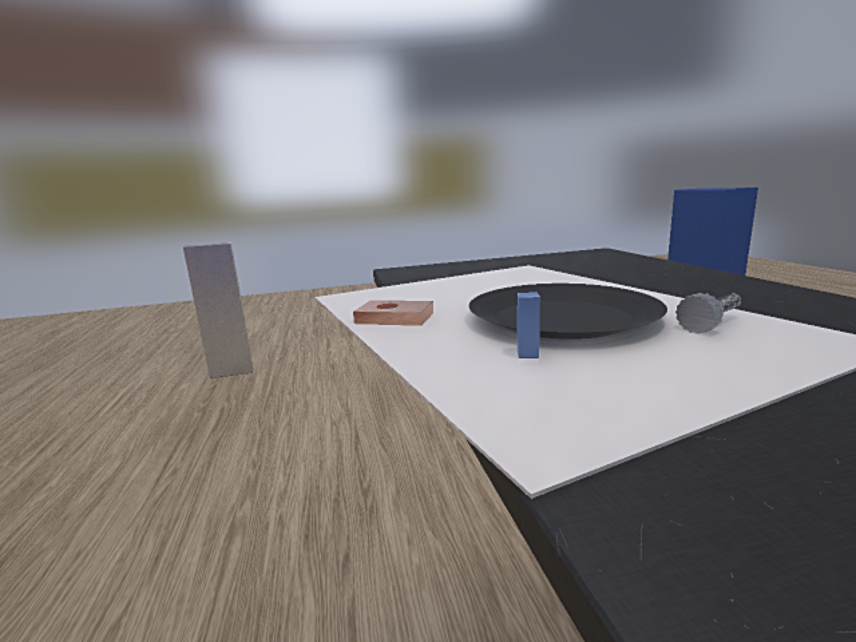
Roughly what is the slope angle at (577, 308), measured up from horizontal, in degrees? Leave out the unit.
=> 0
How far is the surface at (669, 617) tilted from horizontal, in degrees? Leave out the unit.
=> 0
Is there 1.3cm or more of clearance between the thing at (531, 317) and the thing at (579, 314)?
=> no
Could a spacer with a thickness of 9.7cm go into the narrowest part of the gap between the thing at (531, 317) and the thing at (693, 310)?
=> yes
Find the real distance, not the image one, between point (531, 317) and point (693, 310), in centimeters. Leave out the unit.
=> 17.6
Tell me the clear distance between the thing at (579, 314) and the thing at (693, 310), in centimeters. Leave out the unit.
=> 0.7
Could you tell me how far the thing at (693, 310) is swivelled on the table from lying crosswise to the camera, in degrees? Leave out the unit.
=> 34
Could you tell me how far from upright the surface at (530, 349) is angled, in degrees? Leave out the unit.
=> 0
